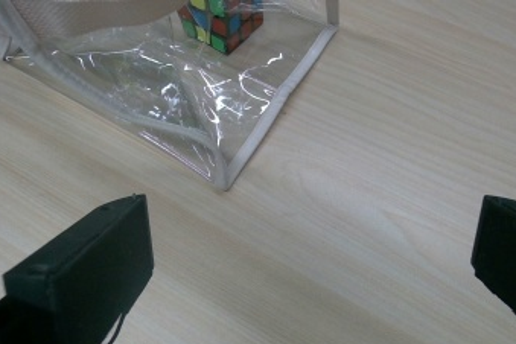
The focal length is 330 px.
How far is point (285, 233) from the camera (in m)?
0.24
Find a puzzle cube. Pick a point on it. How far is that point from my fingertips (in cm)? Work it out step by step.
Where the fingertips would meet: at (307, 201), depth ≈ 11.2 cm
Puzzle cube: at (219, 22), depth ≈ 28.2 cm
Ahead = object depth − fingertip depth = 28.2 − 11.2 = 17.0 cm
Right of the fingertips ≈ -6.1 cm
Down from the fingertips ≈ -14.4 cm
Distance = √(ahead² + right² + down²) = √(17.0² + (-6.1)² + (-14.4)²) = 23.1 cm
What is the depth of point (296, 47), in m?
0.31
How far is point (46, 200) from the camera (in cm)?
24.3
